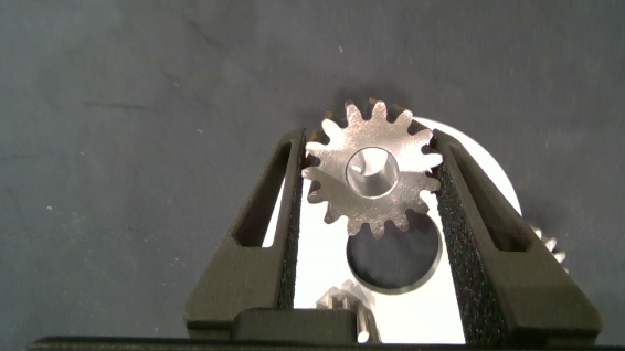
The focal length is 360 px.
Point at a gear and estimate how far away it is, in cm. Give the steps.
Pixel: (377, 142)
Edge pixels: (366, 222), (381, 101)
Apparent span = sqrt((381 - 366)**2 + (222 - 101)**2) = 122 px
Real span ~ 3.8 cm
Distance = focal length * real span / apparent span = 360 * 3.8 / 122 = 11.2 cm
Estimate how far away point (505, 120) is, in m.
0.191
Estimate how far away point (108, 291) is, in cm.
19.3
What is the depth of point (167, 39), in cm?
18.2
